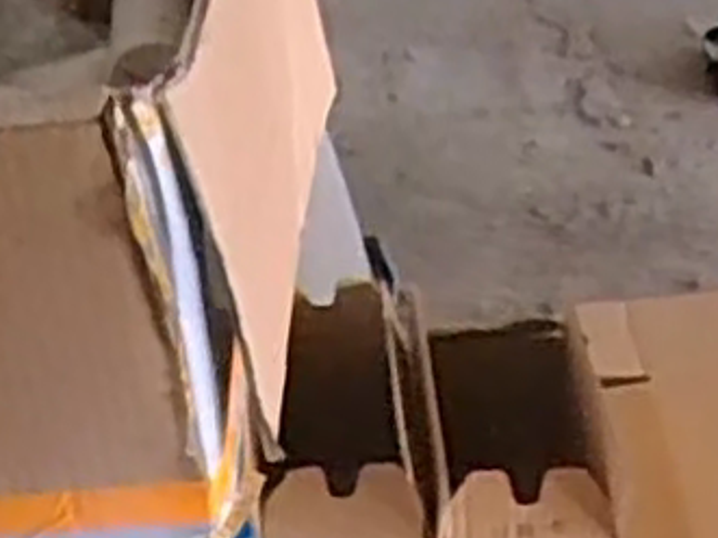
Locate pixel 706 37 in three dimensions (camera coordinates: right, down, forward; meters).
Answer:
(0.572, -0.380, 2.382)

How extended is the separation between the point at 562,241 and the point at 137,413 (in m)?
1.40

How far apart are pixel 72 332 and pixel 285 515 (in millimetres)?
266

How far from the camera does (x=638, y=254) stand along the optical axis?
1.88 meters

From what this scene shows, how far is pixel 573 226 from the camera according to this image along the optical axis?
6.287 feet

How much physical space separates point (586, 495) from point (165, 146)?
0.36 meters

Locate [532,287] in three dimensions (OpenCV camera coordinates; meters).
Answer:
(0.221, 0.024, 1.831)

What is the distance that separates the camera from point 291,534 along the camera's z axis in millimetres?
750

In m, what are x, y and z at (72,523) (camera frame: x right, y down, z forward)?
(-0.117, 0.105, 0.590)

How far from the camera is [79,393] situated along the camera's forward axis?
0.54 metres

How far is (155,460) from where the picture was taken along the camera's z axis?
0.56 metres

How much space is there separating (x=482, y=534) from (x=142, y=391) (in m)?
0.28

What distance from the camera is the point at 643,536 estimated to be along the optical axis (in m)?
0.80

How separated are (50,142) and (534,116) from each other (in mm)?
1832

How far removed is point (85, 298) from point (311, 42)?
271 millimetres

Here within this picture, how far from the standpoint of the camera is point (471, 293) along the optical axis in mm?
1811

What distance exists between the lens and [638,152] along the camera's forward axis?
83.41 inches

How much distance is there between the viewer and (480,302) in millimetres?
1808
